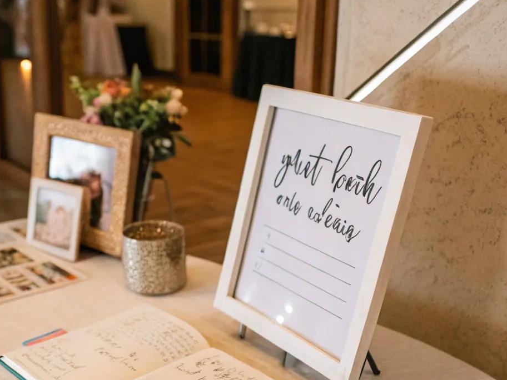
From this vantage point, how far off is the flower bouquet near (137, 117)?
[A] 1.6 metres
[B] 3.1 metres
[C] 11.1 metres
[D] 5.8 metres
A
